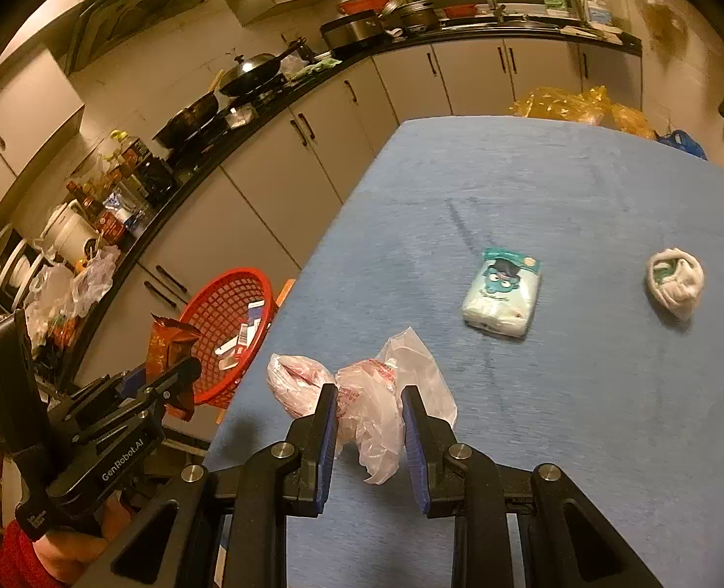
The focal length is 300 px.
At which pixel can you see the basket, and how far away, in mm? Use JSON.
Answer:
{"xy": [225, 291], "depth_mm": 432}

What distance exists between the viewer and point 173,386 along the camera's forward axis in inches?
6.47

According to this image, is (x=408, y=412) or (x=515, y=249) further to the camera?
(x=515, y=249)

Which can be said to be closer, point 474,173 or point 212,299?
point 474,173

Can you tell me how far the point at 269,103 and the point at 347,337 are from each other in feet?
3.595

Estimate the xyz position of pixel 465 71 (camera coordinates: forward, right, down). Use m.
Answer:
(1.144, 0.513, -1.144)

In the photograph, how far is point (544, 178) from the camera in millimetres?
309

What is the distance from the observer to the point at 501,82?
1.103 m

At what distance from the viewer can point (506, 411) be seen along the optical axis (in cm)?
18.8

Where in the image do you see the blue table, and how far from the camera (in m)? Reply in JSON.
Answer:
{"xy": [543, 183], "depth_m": 0.305}

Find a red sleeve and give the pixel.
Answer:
(18, 557)

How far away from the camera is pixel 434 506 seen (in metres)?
0.058

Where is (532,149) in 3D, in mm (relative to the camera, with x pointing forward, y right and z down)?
(350, 247, -216)

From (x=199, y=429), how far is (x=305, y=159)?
110.2cm

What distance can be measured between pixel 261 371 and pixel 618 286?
14.24 inches

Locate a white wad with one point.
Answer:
(675, 283)

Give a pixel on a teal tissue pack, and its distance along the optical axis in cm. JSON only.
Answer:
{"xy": [501, 293], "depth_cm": 22.1}

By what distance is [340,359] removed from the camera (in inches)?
10.47

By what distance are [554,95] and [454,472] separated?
3.102 ft

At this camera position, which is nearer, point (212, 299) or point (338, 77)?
point (212, 299)

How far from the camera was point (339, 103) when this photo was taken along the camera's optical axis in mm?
1189

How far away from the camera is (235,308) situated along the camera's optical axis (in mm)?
455
